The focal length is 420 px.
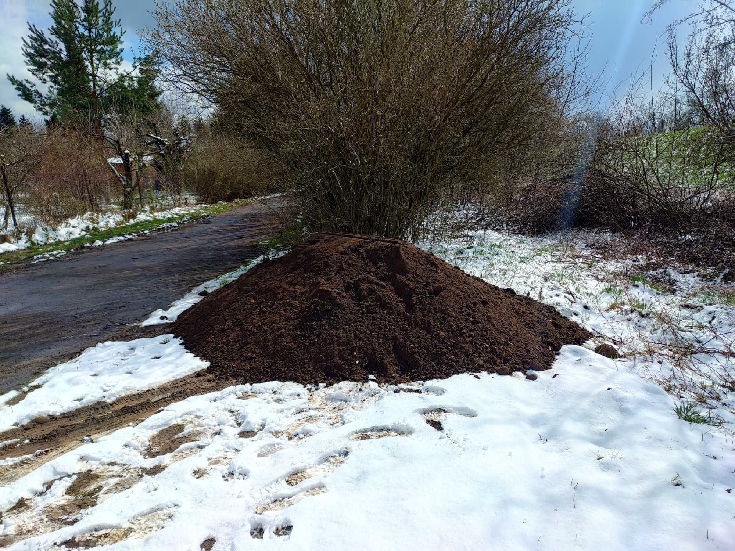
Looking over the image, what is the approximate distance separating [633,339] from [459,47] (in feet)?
18.4

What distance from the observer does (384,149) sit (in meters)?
6.55

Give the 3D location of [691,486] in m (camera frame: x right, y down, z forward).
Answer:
(1.64, 1.07, 2.13)

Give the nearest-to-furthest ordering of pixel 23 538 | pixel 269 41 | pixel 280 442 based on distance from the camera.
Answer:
pixel 23 538, pixel 280 442, pixel 269 41

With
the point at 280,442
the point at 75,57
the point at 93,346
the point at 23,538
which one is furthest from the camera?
the point at 75,57

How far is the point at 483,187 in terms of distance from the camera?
10.2 metres

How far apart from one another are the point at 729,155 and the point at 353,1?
24.8 ft

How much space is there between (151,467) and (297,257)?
9.58ft

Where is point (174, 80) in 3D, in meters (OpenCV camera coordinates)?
(-3.72, -3.76, 8.09)

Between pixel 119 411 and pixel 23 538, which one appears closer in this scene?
pixel 23 538

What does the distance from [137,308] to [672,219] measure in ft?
34.0

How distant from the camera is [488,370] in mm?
3465

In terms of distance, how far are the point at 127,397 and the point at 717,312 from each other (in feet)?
20.4

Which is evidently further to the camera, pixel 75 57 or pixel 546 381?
pixel 75 57

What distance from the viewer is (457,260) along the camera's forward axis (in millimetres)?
7301

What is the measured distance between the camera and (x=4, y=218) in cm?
1070

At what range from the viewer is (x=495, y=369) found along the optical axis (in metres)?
3.47

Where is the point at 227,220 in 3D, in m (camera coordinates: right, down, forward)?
(-5.40, -2.11, 16.19)

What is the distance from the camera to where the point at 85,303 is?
6234 millimetres

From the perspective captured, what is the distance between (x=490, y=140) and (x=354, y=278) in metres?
5.89

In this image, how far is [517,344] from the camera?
3.76m

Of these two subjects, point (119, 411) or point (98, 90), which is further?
point (98, 90)

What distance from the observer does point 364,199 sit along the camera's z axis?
702 cm
